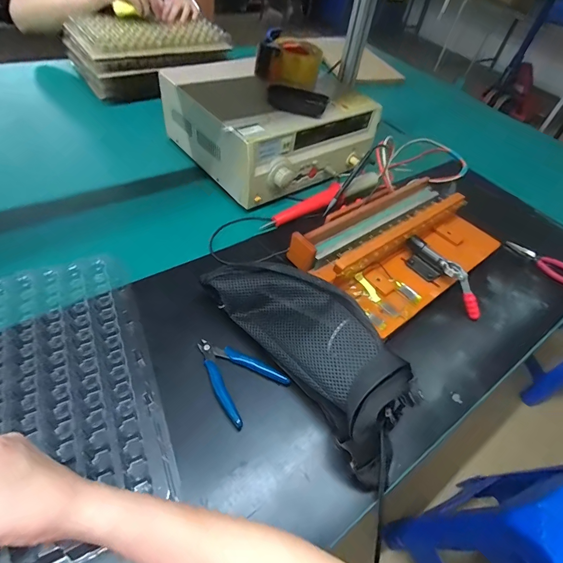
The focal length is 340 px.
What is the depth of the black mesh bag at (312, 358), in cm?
42.2
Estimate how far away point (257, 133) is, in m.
0.64
